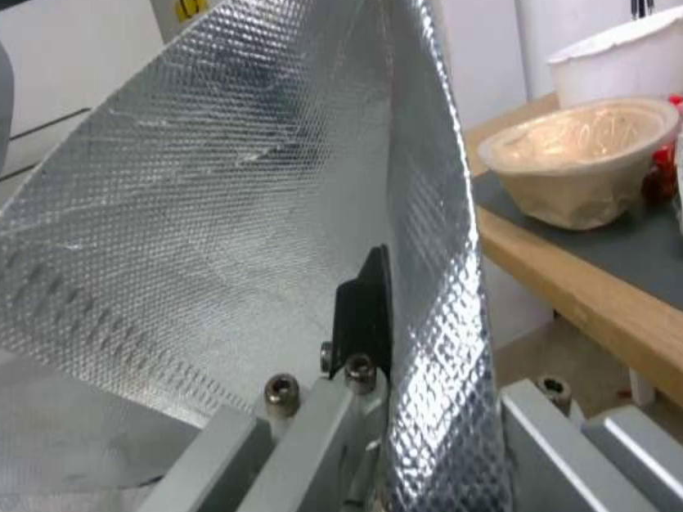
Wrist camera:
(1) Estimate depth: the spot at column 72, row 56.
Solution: About 1.973 m
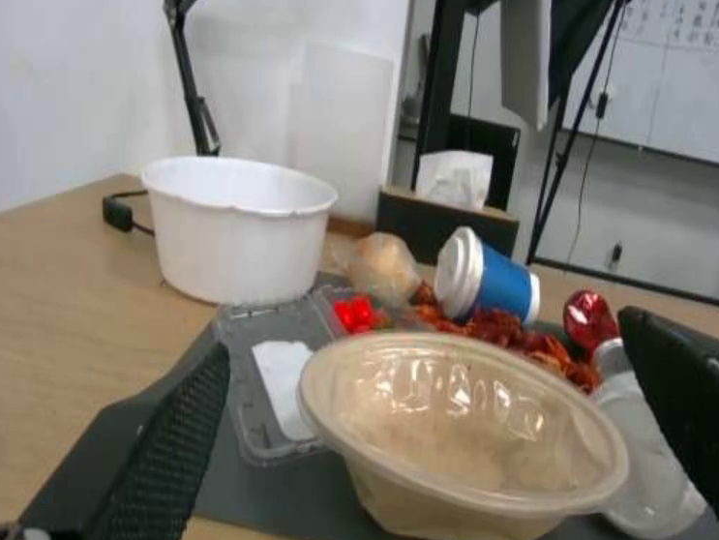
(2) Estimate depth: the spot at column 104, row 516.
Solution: About 0.073 m
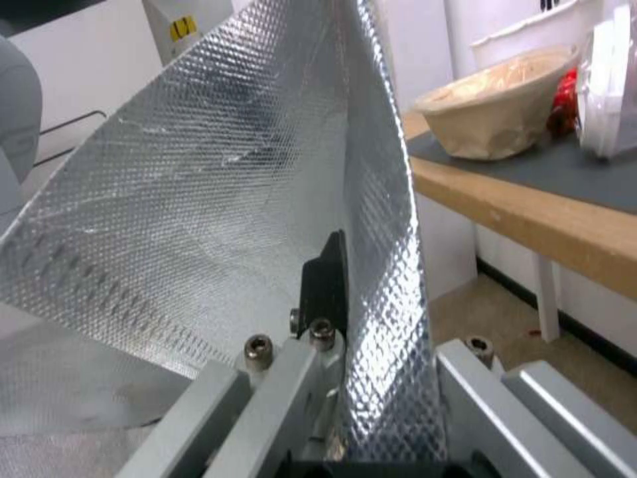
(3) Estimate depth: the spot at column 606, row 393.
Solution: About 0.900 m
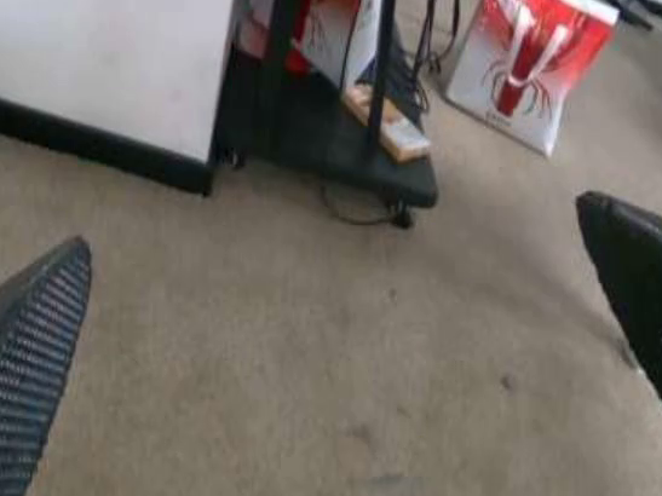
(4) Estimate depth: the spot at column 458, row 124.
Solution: About 1.482 m
